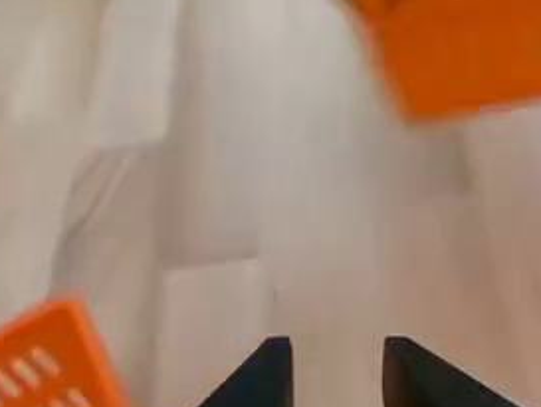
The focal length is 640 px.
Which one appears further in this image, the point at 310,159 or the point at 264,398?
the point at 310,159

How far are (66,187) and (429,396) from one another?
0.870 ft

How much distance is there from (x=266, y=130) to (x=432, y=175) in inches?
3.33

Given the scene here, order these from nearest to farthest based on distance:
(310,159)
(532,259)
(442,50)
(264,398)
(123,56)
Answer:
(264,398)
(442,50)
(532,259)
(310,159)
(123,56)

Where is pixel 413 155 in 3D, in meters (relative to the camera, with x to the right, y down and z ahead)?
(0.065, -0.021, 0.292)

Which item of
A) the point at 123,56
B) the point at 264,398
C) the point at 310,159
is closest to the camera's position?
the point at 264,398

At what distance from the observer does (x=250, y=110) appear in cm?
33.0

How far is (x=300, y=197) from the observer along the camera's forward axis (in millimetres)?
288

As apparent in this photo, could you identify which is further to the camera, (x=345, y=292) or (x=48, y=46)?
(x=48, y=46)

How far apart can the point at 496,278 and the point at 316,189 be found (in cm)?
8.7

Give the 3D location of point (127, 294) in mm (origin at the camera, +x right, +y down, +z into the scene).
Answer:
(-59, 38, 269)

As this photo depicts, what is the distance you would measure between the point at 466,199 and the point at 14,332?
18.3 centimetres

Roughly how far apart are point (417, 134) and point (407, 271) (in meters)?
0.076

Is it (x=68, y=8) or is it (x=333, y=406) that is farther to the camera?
(x=68, y=8)

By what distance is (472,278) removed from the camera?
9.72 inches

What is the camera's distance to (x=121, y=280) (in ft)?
0.901

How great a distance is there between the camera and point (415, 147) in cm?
29.5

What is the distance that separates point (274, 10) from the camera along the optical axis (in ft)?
1.246

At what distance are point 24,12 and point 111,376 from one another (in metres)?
0.315

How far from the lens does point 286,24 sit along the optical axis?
37.0 centimetres

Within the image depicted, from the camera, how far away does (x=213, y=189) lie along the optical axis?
11.76 inches

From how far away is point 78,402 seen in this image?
0.720ft

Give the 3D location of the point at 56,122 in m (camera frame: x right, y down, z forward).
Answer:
(-0.113, -0.043, 0.349)
